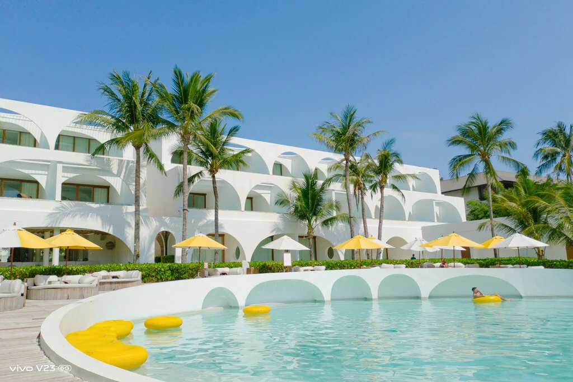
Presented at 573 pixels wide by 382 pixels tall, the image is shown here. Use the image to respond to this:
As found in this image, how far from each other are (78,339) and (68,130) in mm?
20603

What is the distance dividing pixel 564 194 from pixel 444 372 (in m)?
19.5

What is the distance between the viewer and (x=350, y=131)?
1030 inches

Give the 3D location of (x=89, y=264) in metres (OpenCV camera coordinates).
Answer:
(-10.88, 4.04, 24.25)

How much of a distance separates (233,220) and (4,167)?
1144cm

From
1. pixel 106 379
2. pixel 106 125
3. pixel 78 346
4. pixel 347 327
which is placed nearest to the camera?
pixel 106 379

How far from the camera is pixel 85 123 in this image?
2369cm

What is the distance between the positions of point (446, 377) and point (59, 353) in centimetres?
497

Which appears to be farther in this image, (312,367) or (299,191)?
(299,191)

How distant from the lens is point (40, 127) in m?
21.5

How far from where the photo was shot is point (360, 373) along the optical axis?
6434 millimetres

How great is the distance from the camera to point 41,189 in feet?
75.6

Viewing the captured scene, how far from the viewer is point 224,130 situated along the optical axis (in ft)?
78.3

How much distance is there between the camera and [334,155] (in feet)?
110

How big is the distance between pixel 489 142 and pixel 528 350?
21850 millimetres

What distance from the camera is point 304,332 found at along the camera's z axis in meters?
9.80

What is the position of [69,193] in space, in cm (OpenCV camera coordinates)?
(-1197, 14, 2414)

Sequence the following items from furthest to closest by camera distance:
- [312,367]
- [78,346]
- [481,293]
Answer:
1. [481,293]
2. [312,367]
3. [78,346]

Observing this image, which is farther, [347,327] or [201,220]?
[201,220]

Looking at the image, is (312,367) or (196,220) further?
(196,220)

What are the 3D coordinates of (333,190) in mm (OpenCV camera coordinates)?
(3354, -20, 31469)

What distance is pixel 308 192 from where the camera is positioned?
87.5 ft

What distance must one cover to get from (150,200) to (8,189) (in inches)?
277
